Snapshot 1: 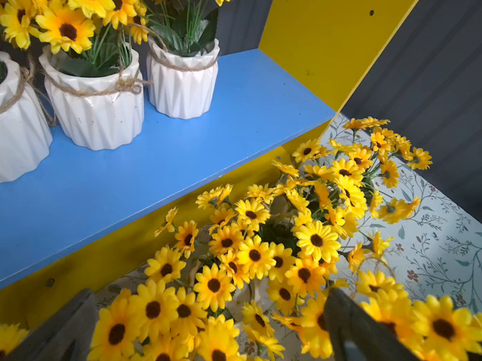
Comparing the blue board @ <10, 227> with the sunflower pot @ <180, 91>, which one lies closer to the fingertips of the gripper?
the blue board
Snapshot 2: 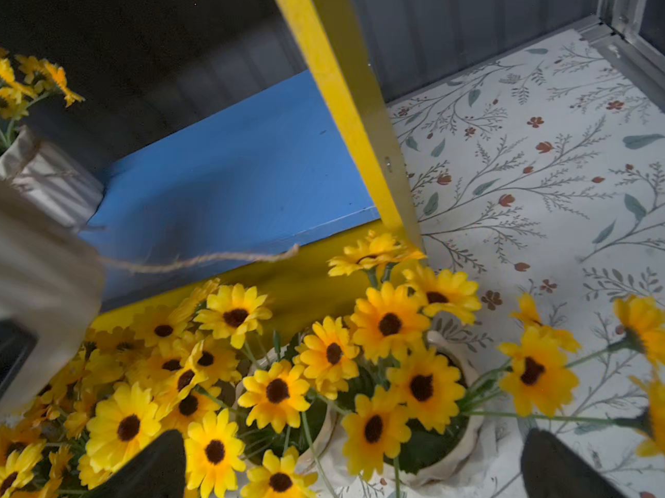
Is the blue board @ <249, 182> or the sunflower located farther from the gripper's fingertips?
the blue board
